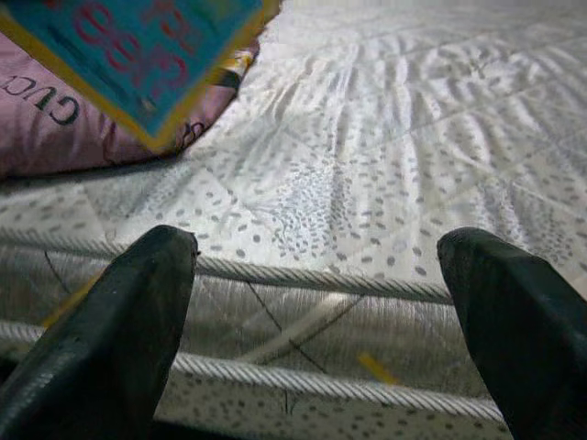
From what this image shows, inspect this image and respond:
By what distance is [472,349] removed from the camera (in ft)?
0.284

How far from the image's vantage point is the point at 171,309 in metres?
0.081

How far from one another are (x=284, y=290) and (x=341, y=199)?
0.101 metres

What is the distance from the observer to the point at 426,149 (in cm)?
37.1

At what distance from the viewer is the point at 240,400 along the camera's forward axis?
0.295 metres

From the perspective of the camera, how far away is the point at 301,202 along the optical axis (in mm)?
306

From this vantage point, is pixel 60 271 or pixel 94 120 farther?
pixel 94 120

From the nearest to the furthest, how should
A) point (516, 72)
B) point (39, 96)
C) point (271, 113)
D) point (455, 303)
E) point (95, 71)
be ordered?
point (455, 303) → point (95, 71) → point (39, 96) → point (271, 113) → point (516, 72)

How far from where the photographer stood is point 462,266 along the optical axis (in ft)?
0.295

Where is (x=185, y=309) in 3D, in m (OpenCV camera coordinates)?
(-0.027, 0.023, 0.093)

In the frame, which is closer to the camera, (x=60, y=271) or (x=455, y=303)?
(x=455, y=303)

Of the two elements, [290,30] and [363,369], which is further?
[290,30]

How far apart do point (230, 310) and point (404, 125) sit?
0.284 m

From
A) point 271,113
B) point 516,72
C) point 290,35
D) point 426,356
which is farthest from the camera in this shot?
point 290,35

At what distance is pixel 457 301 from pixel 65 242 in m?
0.272

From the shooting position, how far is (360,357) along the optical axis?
244 millimetres

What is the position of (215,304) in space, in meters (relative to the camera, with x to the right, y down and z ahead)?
(-0.052, 0.059, 0.249)

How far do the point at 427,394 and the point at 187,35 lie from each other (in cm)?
32.0

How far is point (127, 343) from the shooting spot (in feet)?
0.202

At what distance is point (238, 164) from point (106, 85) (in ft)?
0.406

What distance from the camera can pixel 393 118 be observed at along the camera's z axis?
0.424 metres

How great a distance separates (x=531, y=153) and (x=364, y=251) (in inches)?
8.94

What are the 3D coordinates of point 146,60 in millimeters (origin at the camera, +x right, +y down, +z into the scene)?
(-114, -122, 290)
